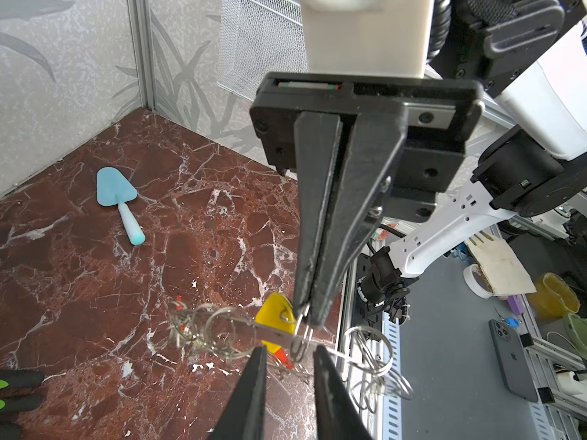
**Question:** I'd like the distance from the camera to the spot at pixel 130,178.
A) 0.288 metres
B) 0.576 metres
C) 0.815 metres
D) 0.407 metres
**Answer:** B)

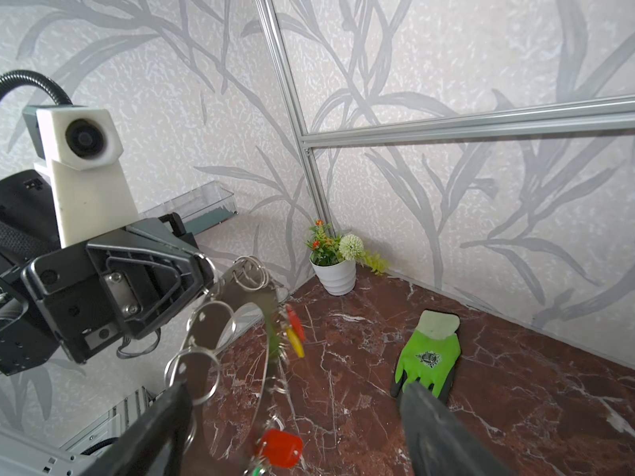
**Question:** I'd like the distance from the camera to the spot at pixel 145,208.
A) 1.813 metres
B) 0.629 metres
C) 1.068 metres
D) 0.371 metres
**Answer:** B)

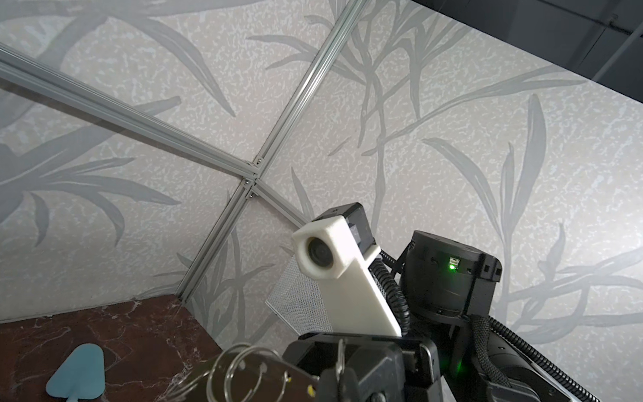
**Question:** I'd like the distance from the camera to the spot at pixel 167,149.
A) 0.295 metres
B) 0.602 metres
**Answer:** B)

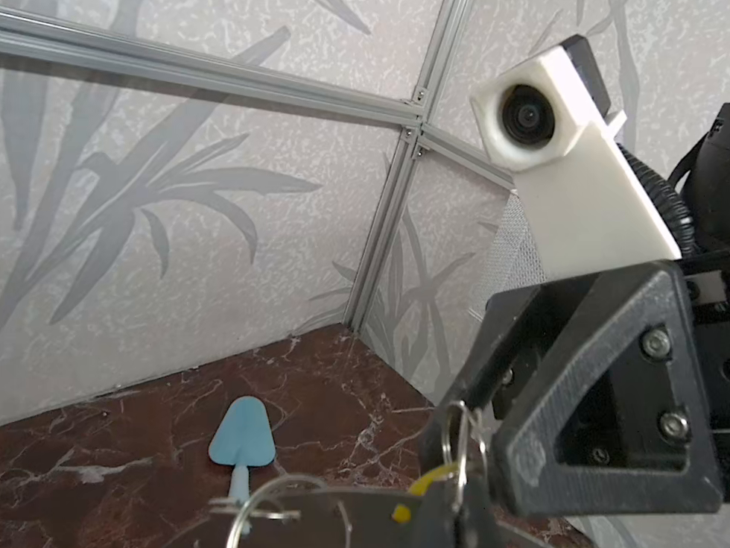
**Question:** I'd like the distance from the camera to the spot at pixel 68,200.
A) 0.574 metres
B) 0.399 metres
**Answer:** A)

